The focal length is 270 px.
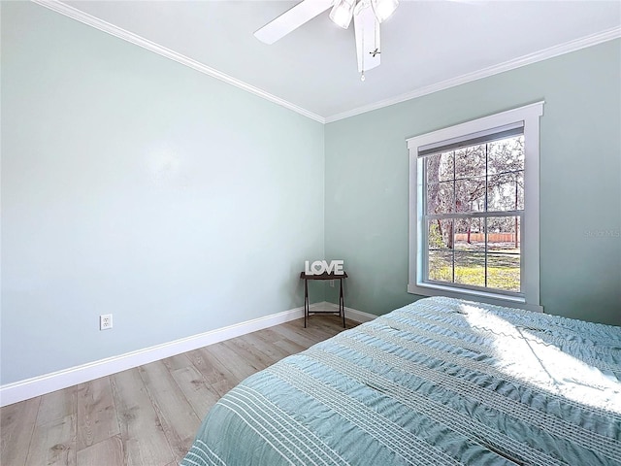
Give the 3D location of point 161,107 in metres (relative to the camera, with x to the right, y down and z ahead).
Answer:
(-1.26, -1.07, 2.31)

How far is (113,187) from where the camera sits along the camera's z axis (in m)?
2.08

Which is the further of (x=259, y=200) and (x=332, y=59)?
(x=259, y=200)

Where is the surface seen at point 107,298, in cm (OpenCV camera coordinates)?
(-155, 50, 208)

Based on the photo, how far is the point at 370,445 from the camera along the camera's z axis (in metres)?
0.67

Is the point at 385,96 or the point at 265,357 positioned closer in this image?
the point at 265,357

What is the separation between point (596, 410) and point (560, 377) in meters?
0.18

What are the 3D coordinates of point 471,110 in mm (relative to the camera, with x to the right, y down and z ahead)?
(1502, -1148, 2547)

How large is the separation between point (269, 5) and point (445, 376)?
2.27 metres

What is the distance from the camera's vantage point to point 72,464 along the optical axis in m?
1.31

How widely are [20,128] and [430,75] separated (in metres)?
3.20

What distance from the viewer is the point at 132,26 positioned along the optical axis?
2.02 meters

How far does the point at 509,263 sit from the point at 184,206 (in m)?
2.98

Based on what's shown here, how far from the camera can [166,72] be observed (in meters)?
2.33

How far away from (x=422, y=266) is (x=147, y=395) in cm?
266

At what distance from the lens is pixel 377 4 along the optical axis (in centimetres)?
148

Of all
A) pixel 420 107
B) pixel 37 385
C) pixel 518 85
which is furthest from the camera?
pixel 420 107

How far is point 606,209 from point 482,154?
0.98 meters

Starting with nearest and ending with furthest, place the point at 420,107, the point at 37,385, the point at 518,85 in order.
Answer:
1. the point at 37,385
2. the point at 518,85
3. the point at 420,107

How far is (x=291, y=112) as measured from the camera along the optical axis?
3.32 meters

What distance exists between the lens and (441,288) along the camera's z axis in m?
2.73

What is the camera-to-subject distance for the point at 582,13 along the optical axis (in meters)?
1.81

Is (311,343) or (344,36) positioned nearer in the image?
(344,36)
